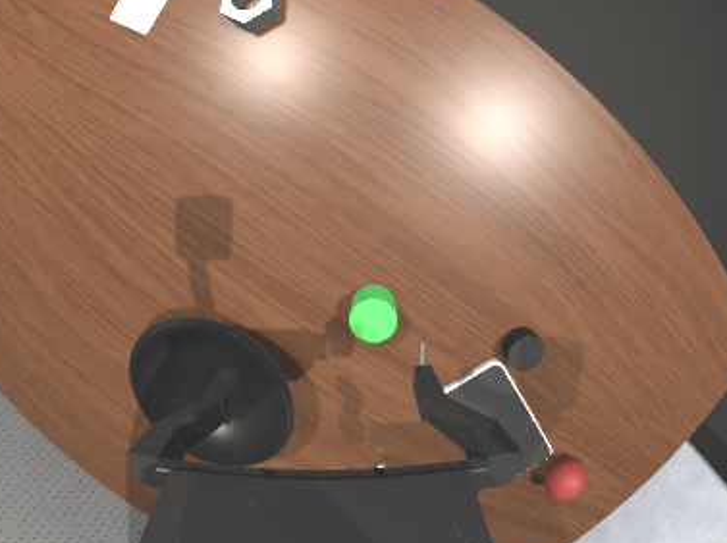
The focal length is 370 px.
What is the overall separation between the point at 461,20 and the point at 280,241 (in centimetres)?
21.7

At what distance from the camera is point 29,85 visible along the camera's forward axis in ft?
0.77

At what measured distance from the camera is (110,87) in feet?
0.79

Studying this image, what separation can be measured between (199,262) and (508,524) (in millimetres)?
457

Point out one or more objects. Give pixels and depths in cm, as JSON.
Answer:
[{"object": "phone", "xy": [504, 405], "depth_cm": 30.1}, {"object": "bowl", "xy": [186, 374], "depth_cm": 30.8}, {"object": "cap", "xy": [523, 349], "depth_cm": 27.3}, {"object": "ball", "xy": [565, 478], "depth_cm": 29.4}, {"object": "cylinder", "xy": [373, 314], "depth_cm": 25.3}]

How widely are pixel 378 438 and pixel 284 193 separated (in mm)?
233

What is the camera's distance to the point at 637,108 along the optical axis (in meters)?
0.92

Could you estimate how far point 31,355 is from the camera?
324 mm

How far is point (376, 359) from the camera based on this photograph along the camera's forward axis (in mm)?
299

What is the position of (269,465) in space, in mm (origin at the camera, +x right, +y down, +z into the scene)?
(-95, 201, 341)

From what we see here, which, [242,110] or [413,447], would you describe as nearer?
[242,110]

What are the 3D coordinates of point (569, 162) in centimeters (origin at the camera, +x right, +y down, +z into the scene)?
(16.1, -8.2, 25.0)

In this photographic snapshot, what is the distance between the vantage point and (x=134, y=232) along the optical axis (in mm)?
276

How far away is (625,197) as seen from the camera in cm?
25.4

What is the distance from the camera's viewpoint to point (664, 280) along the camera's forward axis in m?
0.27

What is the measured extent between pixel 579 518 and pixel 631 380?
231mm
